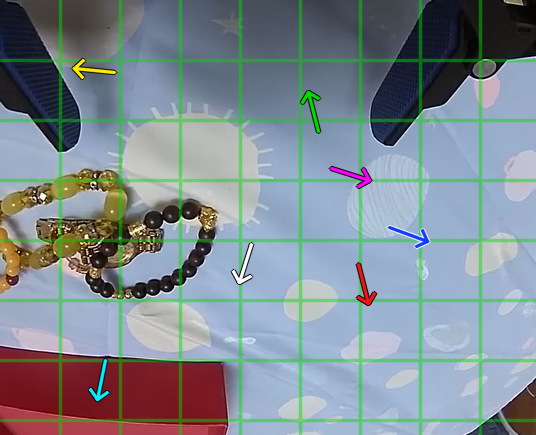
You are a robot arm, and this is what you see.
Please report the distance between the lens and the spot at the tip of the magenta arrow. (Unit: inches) 7 inches.
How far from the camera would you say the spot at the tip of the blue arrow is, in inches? 8 inches.
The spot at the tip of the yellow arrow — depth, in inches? 5 inches.
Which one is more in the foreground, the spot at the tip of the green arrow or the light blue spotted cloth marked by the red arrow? The spot at the tip of the green arrow.
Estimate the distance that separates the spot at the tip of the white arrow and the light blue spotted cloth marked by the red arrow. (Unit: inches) 3 inches.
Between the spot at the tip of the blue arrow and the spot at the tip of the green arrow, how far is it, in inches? 4 inches.
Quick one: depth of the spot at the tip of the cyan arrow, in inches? 7 inches.
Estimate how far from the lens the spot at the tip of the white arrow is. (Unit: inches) 8 inches.
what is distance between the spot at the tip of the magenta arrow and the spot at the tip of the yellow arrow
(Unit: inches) 5 inches.
